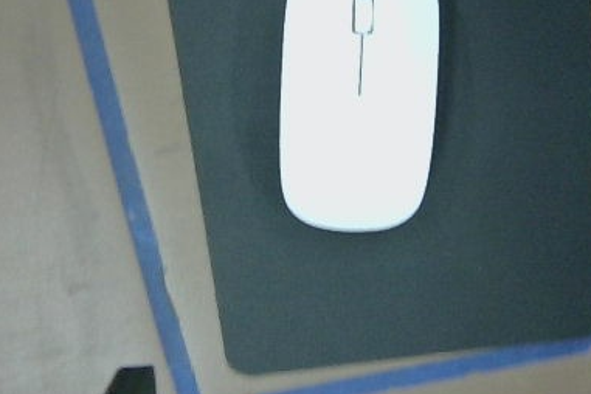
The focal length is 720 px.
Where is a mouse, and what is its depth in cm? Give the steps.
Pixel: (362, 8)
Opposite edges: (281, 82), (436, 88)
Apparent size = √((436 − 281)² + (88 − 82)²) = 155 px
Real size ≈ 5.9 cm
Distance from the camera = focal length × real size ÷ apparent size = 720 × 5.9 ÷ 155 = 27.4 cm
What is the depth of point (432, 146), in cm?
28.0
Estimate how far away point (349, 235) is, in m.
0.30
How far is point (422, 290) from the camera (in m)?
0.30
